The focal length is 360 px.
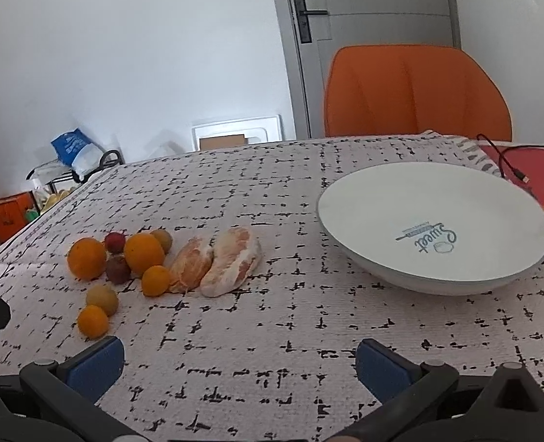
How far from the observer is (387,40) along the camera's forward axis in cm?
153.0

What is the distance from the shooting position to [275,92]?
1.73 metres

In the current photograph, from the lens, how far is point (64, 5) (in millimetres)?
1547

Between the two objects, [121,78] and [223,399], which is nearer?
[223,399]

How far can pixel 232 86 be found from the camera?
174.1 cm

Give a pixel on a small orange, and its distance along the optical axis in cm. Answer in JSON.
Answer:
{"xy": [156, 280], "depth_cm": 27.8}

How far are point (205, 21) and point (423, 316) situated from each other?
1777 millimetres

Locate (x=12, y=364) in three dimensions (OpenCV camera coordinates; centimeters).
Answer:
(-20.7, 11.2, 22.0)

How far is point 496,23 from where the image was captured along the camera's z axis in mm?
1063

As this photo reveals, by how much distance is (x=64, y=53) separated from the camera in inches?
66.60

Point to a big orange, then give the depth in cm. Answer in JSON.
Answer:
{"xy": [87, 258], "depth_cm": 30.8}

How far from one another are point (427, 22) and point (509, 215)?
1613 millimetres

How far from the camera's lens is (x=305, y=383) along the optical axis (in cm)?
19.2

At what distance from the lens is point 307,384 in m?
0.19

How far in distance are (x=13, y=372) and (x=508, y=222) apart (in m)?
0.44

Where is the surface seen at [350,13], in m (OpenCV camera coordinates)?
(0.389, -0.986, 1.497)

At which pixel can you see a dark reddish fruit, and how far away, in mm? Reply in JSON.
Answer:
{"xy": [117, 269], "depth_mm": 302}

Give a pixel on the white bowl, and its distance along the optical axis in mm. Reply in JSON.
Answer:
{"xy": [374, 205], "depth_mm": 343}

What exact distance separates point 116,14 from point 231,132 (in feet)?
3.04

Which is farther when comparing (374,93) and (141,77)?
(141,77)

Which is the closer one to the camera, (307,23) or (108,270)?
(108,270)

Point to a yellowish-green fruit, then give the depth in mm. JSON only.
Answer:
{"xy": [102, 300], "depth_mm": 260}

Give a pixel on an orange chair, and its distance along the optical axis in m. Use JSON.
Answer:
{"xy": [418, 91], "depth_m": 0.804}
